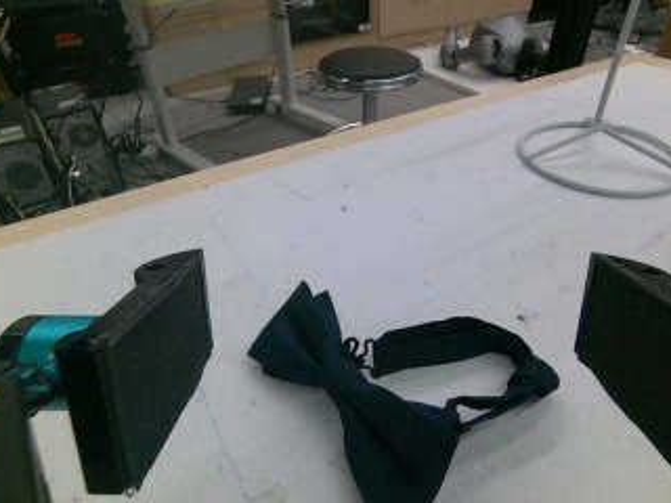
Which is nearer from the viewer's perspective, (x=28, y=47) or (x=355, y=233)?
(x=355, y=233)

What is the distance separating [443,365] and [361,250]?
105 millimetres

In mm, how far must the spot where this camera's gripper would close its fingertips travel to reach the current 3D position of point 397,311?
156

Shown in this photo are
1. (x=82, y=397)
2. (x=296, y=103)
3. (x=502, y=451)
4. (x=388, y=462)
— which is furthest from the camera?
(x=296, y=103)

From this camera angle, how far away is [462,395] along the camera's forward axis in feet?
0.717

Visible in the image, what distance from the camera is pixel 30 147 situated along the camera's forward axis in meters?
1.213

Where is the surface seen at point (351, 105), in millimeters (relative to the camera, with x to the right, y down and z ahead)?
(76, -700, 2186)

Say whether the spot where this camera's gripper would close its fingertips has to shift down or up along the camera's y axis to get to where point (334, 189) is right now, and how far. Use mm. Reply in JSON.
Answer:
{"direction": "up", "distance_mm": 58}

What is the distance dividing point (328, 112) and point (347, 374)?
6.747 feet

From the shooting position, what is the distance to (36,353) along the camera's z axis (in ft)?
0.243

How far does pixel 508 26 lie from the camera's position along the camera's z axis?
7.316 feet

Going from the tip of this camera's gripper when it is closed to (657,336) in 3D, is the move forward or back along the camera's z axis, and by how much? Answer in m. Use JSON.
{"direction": "back", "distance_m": 0.038}

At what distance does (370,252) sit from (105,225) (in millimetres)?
203

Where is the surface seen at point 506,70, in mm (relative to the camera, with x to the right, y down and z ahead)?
(874, -928, 2294)

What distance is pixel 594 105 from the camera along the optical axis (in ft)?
1.590

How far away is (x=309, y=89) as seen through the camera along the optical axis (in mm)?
2394

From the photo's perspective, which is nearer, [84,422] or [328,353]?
[84,422]

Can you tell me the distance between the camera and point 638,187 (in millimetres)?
356

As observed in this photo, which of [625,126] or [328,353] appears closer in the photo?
[328,353]

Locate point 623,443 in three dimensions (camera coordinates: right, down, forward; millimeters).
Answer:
(127, 84, 195)

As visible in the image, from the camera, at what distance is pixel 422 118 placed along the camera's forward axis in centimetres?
52.6

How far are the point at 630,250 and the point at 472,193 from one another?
116mm

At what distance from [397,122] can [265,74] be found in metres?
2.191

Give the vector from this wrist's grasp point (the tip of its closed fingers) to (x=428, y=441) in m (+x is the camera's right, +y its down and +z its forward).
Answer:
(0.021, 0.061, 0.050)

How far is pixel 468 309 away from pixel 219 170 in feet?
0.957

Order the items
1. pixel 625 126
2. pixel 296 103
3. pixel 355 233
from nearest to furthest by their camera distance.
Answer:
pixel 355 233 → pixel 625 126 → pixel 296 103

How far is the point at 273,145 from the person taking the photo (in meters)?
1.893
